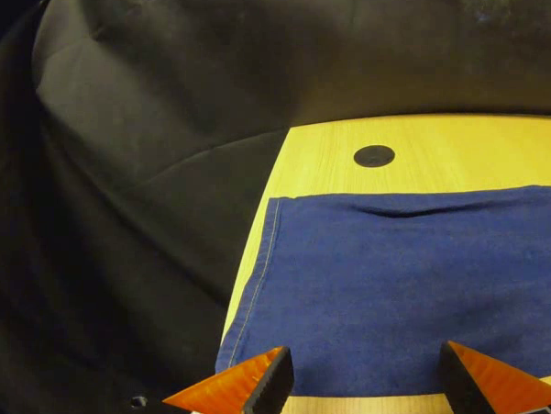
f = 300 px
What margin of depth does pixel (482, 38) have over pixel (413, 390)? 0.131 m
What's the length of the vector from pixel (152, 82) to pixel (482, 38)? 0.421 m
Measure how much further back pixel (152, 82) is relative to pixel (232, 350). 0.179 m
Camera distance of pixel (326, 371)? 0.136 m
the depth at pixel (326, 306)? 0.167 m
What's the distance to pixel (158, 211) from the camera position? 0.445 m
